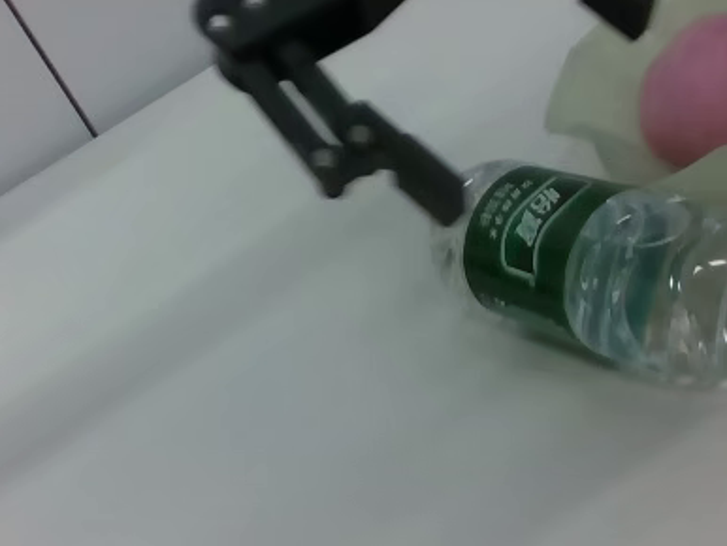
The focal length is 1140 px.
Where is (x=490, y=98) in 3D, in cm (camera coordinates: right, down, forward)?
(7.0, -9.6, 62.8)

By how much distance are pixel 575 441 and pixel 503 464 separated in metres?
0.025

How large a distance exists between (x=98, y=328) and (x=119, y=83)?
0.350 meters

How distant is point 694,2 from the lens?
0.518 metres

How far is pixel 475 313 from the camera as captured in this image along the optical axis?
468 millimetres

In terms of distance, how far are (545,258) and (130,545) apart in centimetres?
19.5

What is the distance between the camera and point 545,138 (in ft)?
1.854

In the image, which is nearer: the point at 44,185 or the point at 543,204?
the point at 543,204

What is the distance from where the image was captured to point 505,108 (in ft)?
2.000

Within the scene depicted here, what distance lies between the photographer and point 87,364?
1.876ft

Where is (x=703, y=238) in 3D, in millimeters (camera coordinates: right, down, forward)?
(101, -10, 340)

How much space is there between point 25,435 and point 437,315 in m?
0.210

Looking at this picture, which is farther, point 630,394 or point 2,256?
point 2,256

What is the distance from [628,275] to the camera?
354 mm

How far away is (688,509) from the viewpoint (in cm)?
34.1

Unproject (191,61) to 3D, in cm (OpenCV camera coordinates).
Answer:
(-13.7, -16.9, 91.1)

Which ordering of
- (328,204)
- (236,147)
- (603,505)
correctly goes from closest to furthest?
(603,505), (328,204), (236,147)

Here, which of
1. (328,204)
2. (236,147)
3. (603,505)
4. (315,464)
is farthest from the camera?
(236,147)

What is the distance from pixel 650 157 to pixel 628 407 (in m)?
0.111

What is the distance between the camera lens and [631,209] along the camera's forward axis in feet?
1.181

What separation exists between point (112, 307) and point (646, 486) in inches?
13.54

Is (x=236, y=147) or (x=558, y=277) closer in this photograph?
(x=558, y=277)

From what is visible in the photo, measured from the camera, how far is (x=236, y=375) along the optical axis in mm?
506
